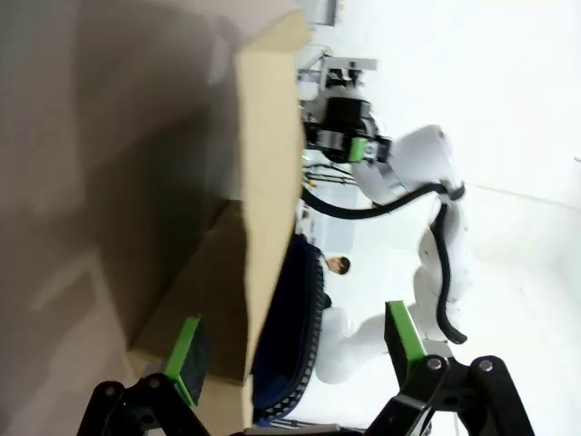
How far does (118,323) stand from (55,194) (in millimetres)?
98

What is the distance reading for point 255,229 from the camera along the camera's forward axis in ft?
0.446

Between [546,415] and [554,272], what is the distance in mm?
2499

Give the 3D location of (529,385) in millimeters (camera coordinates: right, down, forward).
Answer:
(2592, 1777, 2582)

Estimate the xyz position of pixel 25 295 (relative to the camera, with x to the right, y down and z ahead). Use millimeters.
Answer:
(-108, 30, 100)

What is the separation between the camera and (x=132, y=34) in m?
0.138

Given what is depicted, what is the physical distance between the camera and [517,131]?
3371mm

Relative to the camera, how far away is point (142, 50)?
151 mm

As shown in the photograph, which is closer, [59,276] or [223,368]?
[59,276]

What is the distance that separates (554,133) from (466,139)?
4.359ft

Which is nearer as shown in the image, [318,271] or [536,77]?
[318,271]

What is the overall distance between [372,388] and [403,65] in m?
3.452

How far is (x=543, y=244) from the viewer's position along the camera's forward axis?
3.923m

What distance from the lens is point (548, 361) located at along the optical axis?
276.4cm

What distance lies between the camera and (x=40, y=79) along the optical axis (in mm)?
89

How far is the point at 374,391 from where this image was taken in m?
2.570

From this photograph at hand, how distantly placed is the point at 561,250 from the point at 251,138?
18.606 feet

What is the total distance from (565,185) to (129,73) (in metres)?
5.141

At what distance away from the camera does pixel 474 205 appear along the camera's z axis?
3968 millimetres

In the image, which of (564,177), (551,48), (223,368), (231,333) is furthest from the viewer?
(564,177)

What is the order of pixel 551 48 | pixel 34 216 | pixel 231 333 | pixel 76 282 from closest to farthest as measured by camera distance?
pixel 34 216
pixel 76 282
pixel 231 333
pixel 551 48

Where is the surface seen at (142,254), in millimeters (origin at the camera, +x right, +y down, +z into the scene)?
(-98, 21, 200)
